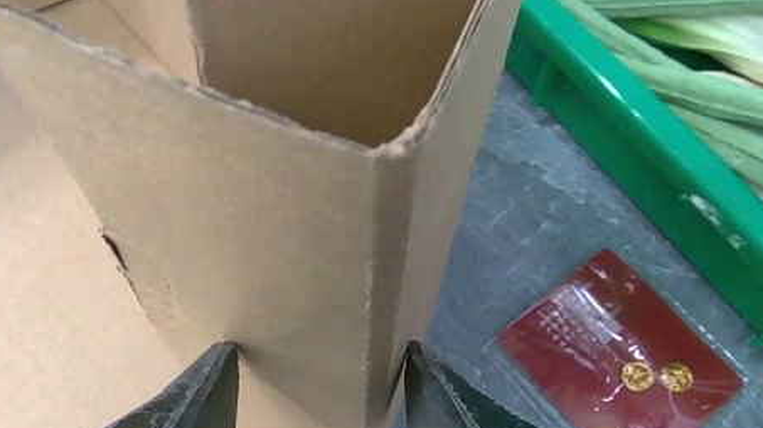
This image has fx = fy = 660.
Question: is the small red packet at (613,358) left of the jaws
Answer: No.

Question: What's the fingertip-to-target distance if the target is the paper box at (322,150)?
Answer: Around 8.0 cm.

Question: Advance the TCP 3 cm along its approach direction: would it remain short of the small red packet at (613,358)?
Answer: Yes.

